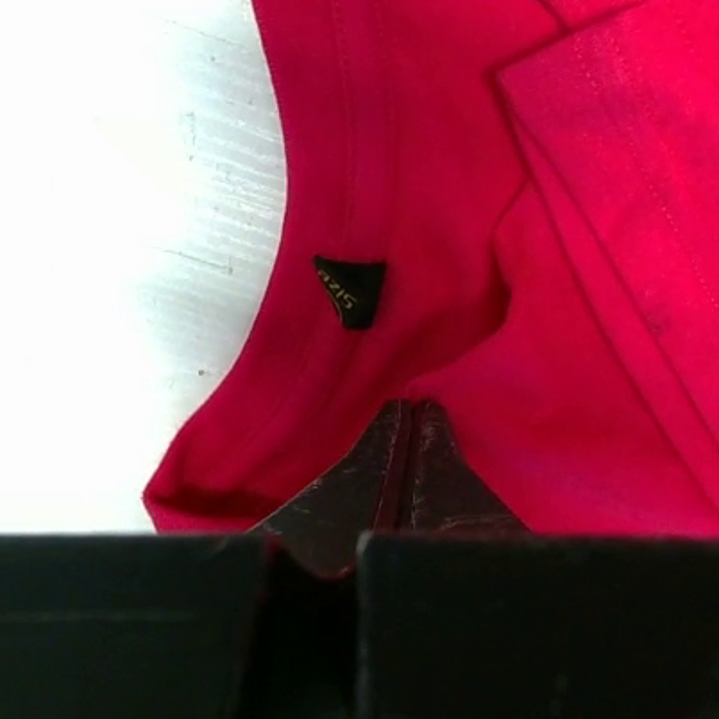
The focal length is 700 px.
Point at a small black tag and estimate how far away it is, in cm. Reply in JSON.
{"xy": [353, 285], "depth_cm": 15.8}
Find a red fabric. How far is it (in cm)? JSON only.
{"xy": [678, 169], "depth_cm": 14.9}
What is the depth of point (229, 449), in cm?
17.8
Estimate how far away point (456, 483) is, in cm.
9.7
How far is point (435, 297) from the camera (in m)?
0.163
